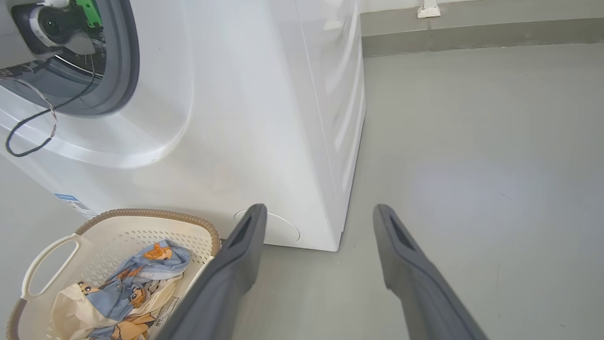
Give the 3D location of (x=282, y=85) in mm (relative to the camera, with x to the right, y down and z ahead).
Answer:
(-15, -65, 209)

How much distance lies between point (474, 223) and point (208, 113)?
0.414 metres

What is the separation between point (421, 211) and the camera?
44.9cm

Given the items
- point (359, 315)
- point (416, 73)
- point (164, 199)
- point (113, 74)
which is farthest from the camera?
point (416, 73)

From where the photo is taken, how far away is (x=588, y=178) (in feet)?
1.353

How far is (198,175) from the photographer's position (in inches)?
13.41

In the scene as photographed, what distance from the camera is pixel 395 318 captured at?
34.8 cm

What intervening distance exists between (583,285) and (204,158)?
49.8 centimetres

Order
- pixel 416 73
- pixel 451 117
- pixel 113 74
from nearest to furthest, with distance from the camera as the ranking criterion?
pixel 113 74 → pixel 451 117 → pixel 416 73

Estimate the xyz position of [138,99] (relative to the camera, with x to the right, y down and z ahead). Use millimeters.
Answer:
(-175, -75, 291)

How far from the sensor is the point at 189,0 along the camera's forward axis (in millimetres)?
179

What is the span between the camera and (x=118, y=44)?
24.0cm

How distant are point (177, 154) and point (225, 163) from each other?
60mm

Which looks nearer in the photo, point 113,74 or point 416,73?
point 113,74

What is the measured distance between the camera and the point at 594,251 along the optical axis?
339mm

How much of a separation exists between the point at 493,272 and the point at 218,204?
0.391 m

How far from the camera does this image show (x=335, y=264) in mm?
421

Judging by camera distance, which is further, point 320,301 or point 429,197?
point 429,197

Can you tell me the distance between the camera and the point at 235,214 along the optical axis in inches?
15.56

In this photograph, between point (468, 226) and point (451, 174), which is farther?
point (451, 174)

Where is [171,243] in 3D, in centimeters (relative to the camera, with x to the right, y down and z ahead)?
(-21.9, 12.4, 45.9)

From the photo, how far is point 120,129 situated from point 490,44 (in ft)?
3.132

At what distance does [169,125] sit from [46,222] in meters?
0.652
